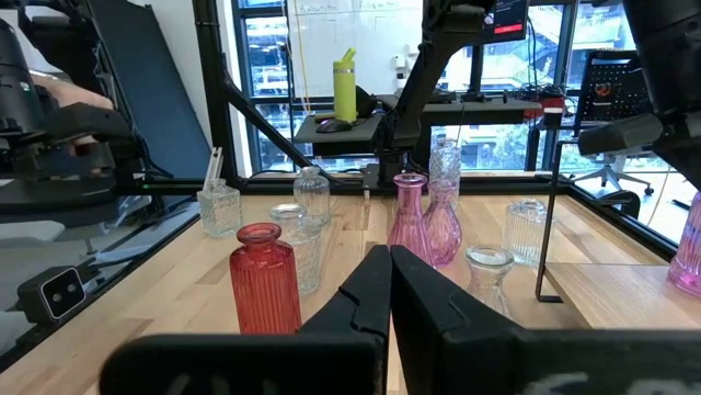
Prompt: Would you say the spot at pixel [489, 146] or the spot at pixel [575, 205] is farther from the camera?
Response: The spot at pixel [489, 146]

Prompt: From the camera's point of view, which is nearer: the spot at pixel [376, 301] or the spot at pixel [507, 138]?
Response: The spot at pixel [376, 301]

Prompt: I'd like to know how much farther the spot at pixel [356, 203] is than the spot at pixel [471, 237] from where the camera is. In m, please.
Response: About 0.162 metres

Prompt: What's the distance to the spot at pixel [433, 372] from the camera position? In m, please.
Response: About 0.064 metres

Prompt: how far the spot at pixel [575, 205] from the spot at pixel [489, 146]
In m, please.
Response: About 2.263 metres

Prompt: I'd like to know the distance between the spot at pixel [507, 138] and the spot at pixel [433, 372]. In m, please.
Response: About 2.967 metres

